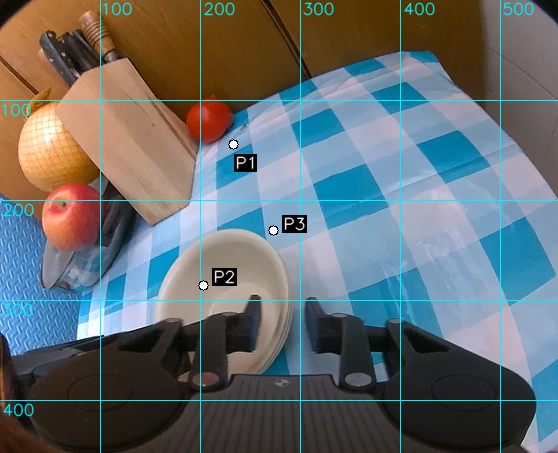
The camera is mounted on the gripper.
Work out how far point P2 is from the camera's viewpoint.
0.189 meters
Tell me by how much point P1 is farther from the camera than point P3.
0.098 meters
